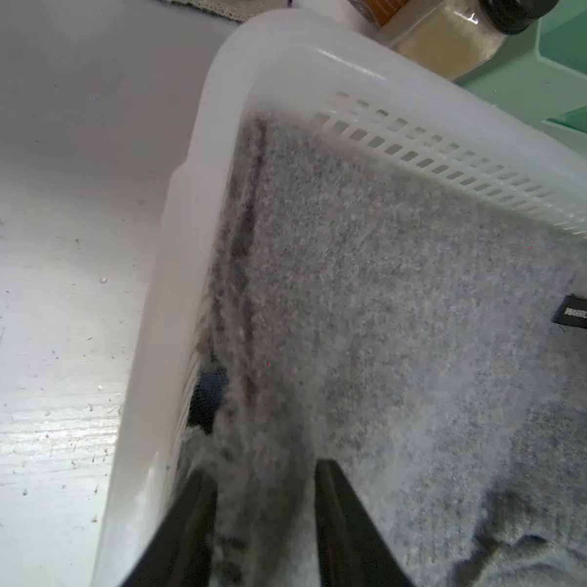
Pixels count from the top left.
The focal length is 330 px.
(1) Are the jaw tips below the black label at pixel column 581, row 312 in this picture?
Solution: Yes.
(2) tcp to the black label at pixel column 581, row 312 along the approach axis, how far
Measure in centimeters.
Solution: Approx. 9.4 centimeters.
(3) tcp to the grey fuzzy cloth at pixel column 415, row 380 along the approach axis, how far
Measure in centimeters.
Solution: Approx. 4.3 centimeters.
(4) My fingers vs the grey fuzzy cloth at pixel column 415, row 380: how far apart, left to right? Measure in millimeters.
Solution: 61 millimeters right.
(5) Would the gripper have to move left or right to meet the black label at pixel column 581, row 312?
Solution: Right.
